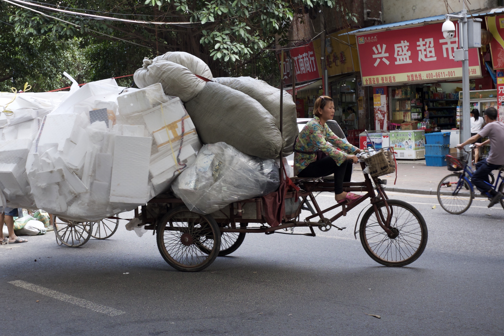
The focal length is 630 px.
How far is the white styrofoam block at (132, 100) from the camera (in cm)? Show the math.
Endpoints: (118, 108), (148, 100)
True size ≈ 29.8 cm
Size in the image = √((148 - 118)² + (108 - 100)²) = 31 px
Depth = focal length · true size / size in the image = 630 · 29.8 / 31 = 605.6 cm
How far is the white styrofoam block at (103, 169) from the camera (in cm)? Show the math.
Endpoints: (104, 153), (102, 182)
True size ≈ 27.4 cm
Size in the image = √((104 - 102)² + (182 - 153)²) = 29 px
Depth = focal length · true size / size in the image = 630 · 27.4 / 29 = 595.2 cm
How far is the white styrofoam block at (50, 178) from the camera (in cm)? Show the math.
Endpoints: (34, 178), (63, 174)
True size ≈ 27.2 cm
Size in the image = √((63 - 34)² + (178 - 174)²) = 29 px
Depth = focal length · true size / size in the image = 630 · 27.2 / 29 = 590.9 cm
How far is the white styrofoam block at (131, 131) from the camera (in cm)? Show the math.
Endpoints: (117, 132), (145, 134)
True size ≈ 27.0 cm
Size in the image = √((145 - 117)² + (134 - 132)²) = 28 px
Depth = focal length · true size / size in the image = 630 · 27.0 / 28 = 607.5 cm
